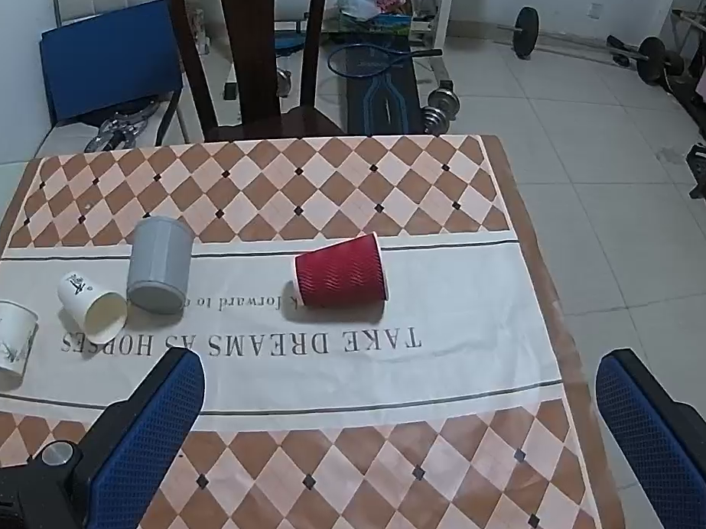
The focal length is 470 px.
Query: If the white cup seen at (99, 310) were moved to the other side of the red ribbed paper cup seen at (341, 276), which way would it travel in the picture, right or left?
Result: right
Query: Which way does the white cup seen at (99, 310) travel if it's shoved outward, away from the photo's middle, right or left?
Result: left
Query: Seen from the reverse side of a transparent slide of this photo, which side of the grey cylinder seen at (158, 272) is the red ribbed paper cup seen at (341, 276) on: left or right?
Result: left
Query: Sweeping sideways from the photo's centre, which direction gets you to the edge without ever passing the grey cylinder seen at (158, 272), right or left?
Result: right
